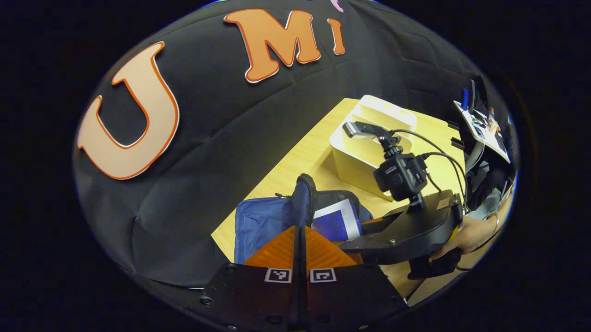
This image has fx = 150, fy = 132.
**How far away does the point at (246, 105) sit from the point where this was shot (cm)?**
34.6cm

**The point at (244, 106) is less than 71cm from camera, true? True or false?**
True

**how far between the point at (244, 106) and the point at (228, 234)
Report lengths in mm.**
521mm

